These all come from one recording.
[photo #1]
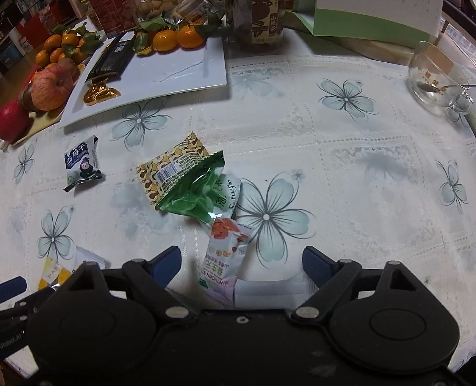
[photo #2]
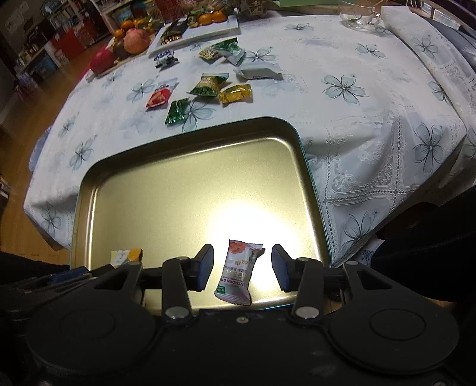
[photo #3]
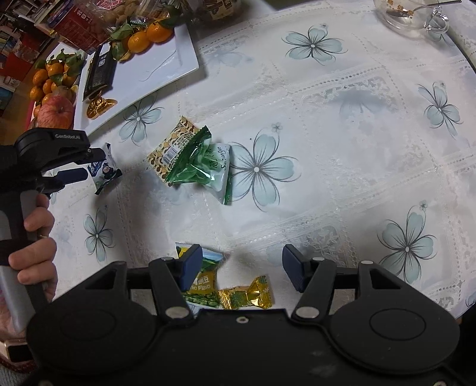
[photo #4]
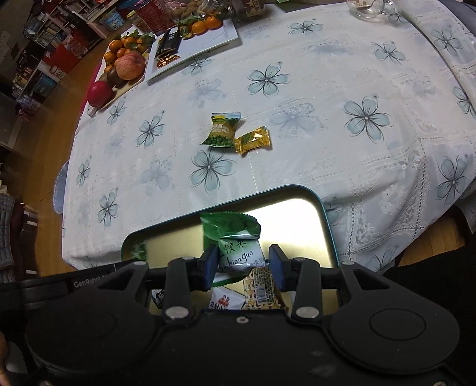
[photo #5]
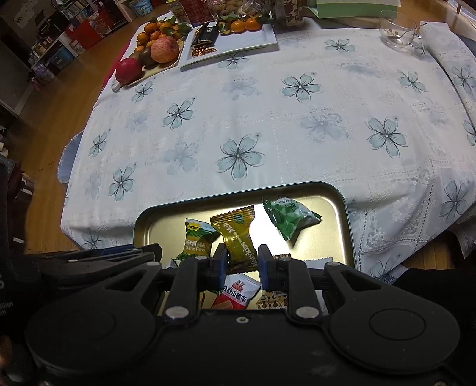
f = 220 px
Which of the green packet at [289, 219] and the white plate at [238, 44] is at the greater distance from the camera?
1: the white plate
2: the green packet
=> 1
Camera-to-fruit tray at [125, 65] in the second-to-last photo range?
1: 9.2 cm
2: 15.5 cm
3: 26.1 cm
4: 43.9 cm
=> 4
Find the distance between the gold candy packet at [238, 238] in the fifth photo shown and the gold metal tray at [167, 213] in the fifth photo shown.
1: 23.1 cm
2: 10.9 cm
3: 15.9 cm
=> 1
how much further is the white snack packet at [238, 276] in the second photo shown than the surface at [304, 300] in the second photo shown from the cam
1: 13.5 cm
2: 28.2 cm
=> 1
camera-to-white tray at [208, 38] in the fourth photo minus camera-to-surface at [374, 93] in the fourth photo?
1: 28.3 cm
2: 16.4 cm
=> 2
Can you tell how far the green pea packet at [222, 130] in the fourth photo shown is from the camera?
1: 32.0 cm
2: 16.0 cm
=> 1
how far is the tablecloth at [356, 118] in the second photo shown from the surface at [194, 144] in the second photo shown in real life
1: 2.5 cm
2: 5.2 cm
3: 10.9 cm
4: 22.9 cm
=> 4
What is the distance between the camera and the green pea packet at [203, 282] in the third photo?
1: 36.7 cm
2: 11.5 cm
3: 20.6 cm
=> 3
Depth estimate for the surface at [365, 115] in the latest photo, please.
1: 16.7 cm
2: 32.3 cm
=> 2
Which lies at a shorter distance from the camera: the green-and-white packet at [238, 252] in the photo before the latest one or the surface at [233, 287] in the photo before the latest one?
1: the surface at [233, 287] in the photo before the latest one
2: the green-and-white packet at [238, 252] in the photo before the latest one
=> 2
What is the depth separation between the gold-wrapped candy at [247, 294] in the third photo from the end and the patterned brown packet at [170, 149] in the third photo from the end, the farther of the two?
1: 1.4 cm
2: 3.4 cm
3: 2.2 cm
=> 2
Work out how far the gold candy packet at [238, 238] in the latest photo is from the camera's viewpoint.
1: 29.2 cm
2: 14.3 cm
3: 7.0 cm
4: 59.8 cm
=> 2
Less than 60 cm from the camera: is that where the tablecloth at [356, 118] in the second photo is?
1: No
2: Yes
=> 2
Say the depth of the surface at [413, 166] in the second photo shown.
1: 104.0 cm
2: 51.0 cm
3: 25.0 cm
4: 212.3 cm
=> 3
